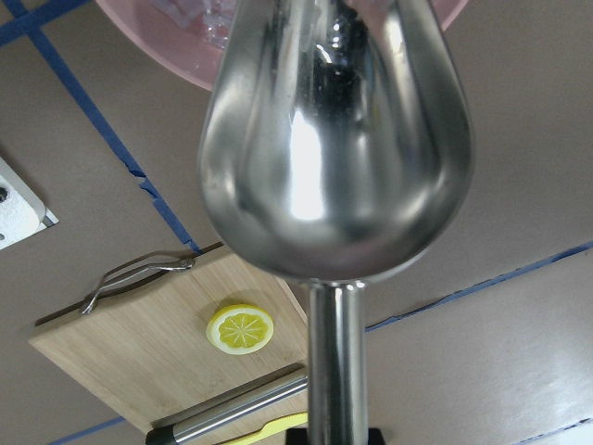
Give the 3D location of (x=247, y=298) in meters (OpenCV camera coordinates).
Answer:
(-0.048, 0.074, 0.409)

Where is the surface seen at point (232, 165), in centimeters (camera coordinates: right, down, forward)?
(-1.7, -1.4, 11.0)

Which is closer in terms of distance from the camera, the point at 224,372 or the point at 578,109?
the point at 578,109

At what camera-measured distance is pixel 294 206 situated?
4.10 inches

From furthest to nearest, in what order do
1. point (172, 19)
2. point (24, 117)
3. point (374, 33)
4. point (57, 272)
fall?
point (57, 272) → point (24, 117) → point (172, 19) → point (374, 33)

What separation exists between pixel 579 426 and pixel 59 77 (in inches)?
33.68

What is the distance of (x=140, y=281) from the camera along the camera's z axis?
1.281ft

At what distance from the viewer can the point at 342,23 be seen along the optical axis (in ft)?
0.316

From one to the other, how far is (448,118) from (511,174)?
12.61 inches

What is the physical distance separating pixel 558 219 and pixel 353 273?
0.402 meters

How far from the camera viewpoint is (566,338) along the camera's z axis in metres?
0.546

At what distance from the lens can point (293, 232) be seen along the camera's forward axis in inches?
4.18

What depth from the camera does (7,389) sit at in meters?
0.457

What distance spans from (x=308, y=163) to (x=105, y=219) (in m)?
0.305

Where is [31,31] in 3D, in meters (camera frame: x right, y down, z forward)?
(-0.171, -0.122, 0.274)

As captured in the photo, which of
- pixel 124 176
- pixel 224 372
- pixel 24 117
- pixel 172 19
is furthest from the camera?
pixel 224 372

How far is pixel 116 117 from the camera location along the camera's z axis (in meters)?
0.313

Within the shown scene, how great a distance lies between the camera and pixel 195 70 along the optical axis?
0.218 metres

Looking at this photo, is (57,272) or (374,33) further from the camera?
(57,272)

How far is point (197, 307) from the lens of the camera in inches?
15.98

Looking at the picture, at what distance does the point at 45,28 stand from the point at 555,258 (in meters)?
0.503

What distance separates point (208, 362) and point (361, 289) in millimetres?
380
